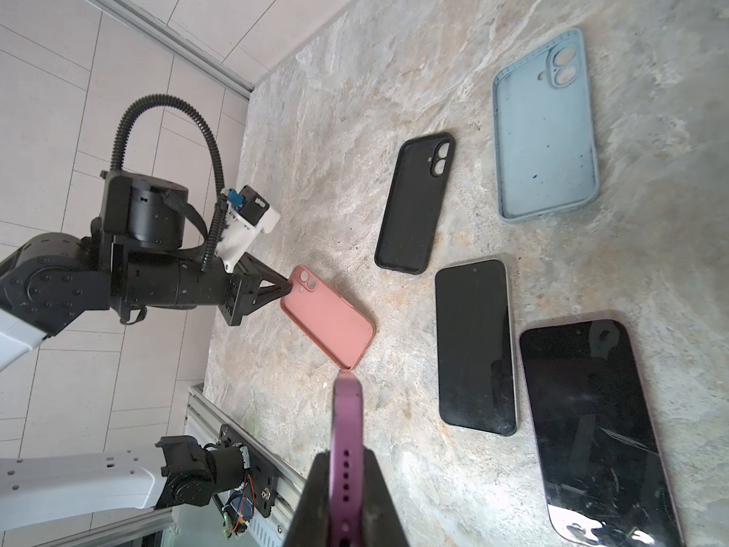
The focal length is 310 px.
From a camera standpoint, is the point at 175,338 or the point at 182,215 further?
the point at 175,338

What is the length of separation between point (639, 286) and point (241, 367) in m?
0.585

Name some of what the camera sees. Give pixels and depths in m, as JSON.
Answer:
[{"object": "purple-edged phone", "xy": [347, 416], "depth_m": 0.075}, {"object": "pale blue case", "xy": [545, 128], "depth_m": 0.299}, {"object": "black case", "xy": [415, 204], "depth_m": 0.376}]

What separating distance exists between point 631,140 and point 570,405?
0.637 feet

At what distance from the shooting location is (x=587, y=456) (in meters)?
0.229

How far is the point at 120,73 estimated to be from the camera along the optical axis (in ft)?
2.046

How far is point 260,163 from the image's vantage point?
0.674 meters

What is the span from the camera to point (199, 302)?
33.7 cm

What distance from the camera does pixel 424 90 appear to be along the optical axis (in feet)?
1.328

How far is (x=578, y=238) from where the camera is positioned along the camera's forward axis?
0.882 ft

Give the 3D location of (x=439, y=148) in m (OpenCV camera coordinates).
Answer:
(0.084, -0.133, 0.373)

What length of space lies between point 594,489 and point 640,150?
0.768 ft

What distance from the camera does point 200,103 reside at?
740 millimetres

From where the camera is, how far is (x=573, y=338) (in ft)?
0.813

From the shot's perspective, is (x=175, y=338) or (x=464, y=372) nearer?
(x=464, y=372)

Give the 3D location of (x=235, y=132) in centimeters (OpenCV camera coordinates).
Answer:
(-34.4, -34.5, 80.4)

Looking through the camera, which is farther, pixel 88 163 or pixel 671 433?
pixel 88 163

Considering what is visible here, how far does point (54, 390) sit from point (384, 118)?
76.1 centimetres
